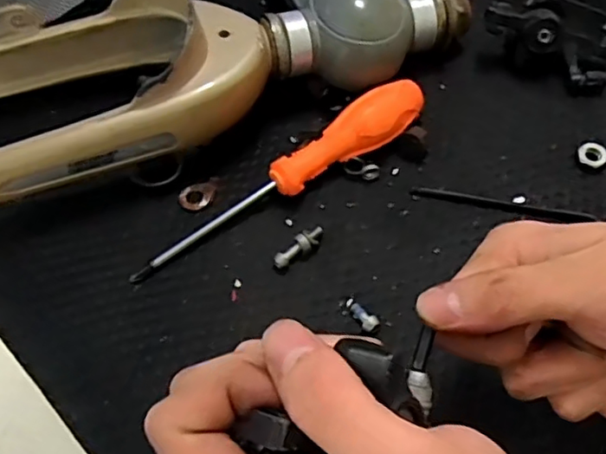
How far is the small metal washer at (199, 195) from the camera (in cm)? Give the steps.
Edge pixels: (180, 205), (216, 186)
Real size parallel to the image plane ≈ 2.4 cm
Size in pixels = √((216 − 180)² + (205 − 186)²) = 41 px
Focal length ≈ 600 px
Depth = focal length × real size ÷ size in pixels = 600 × 2.4 ÷ 41 = 35.1 cm
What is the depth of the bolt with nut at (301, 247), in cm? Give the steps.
Edge pixels: (274, 266), (322, 228)
Real size parallel to the image plane ≈ 3.5 cm
Size in pixels = √((322 − 274)² + (266 − 228)²) = 61 px
Depth = focal length × real size ÷ size in pixels = 600 × 3.5 ÷ 61 = 34.4 cm
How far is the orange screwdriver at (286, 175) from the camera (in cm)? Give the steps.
Edge pixels: (131, 281), (421, 88)
Real size parallel to the image plane ≈ 20.0 cm
Size in pixels = √((421 − 131)² + (281 − 88)²) = 348 px
Depth = focal length × real size ÷ size in pixels = 600 × 20.0 ÷ 348 = 34.5 cm
